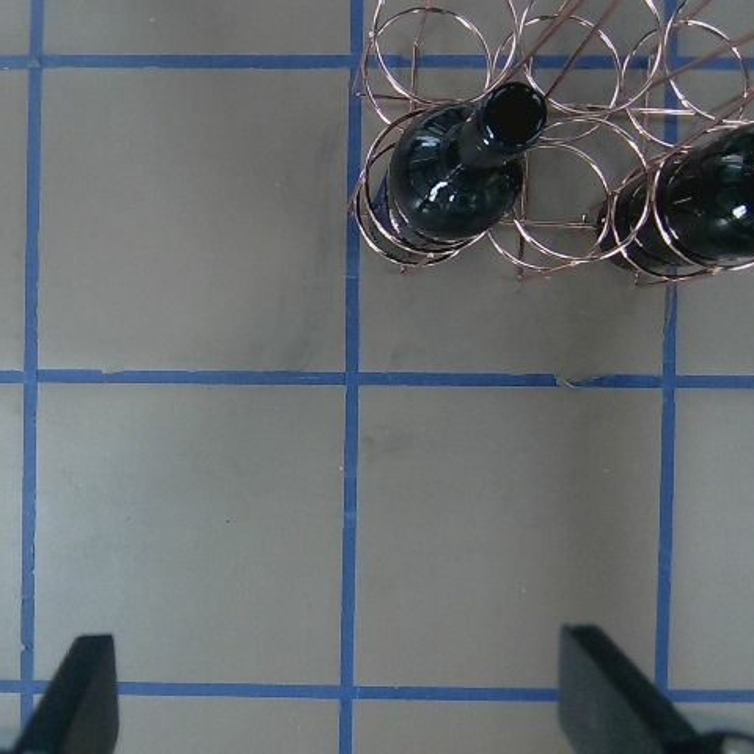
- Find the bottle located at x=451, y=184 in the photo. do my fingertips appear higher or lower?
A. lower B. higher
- A
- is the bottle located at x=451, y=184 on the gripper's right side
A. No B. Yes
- B
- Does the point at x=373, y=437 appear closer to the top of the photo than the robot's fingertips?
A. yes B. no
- A
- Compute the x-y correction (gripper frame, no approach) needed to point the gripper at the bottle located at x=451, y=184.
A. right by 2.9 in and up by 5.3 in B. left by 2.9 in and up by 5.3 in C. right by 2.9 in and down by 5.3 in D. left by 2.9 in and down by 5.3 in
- A
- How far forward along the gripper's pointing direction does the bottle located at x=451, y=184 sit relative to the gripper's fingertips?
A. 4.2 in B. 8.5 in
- B
